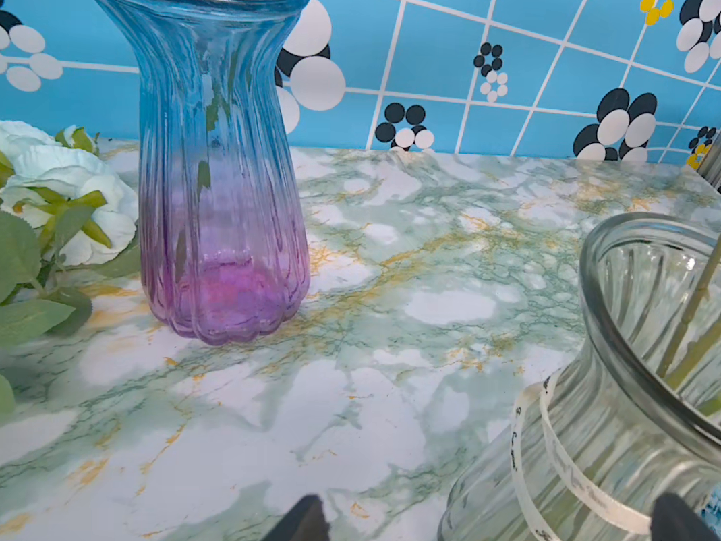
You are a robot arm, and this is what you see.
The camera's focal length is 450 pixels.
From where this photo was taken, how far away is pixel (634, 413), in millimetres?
118mm
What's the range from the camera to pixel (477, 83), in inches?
21.4in
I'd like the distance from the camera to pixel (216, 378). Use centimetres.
34.5cm
